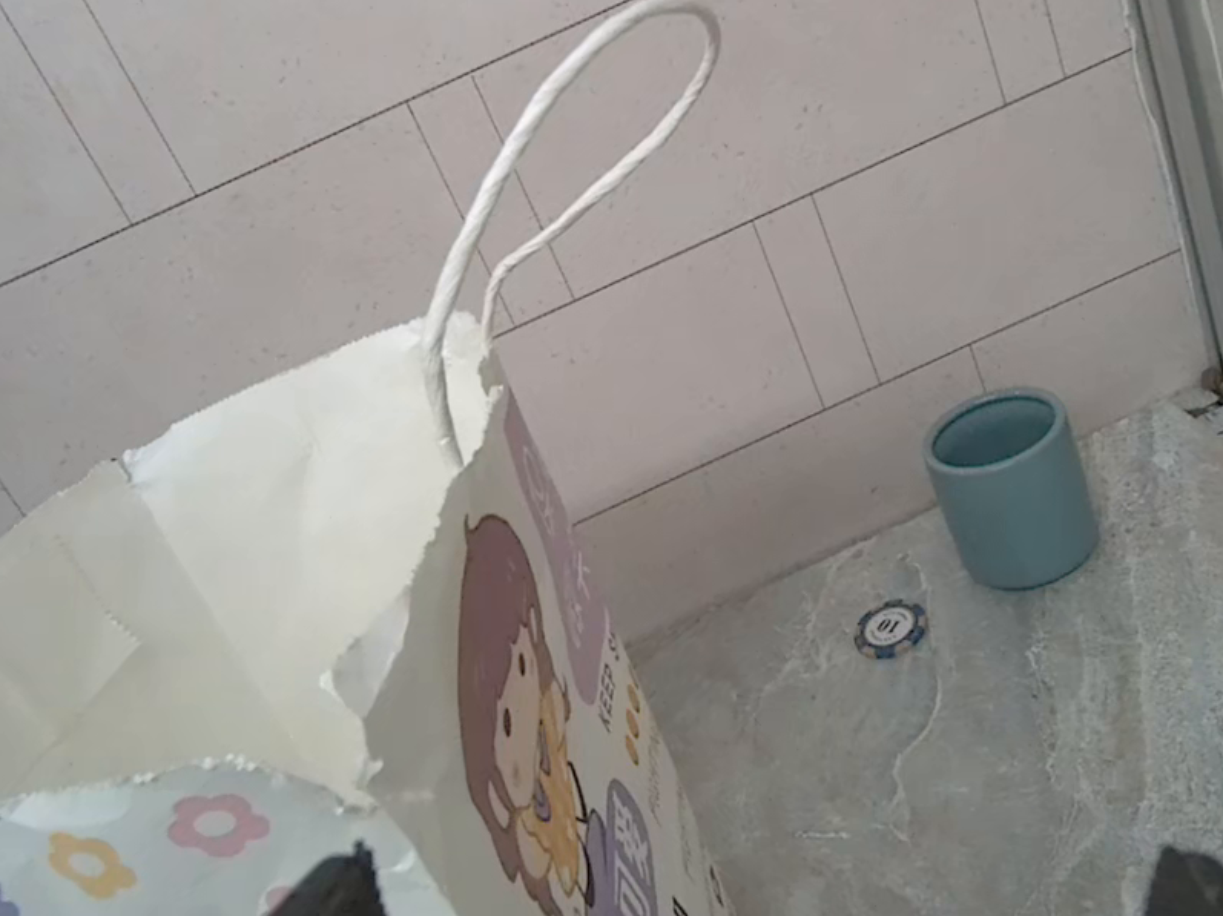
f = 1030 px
[request] Let's figure out how wide the blue-grey cup at <1030, 556> is.
[1] 13.3 cm
[2] 7.1 cm
[reply] 2
[request] Give me the direct distance from the blue poker chip at <886, 632> to the blue-grey cup at <1030, 556>.
[1] 8.6 cm
[2] 4.1 cm
[3] 2.0 cm
[reply] 1
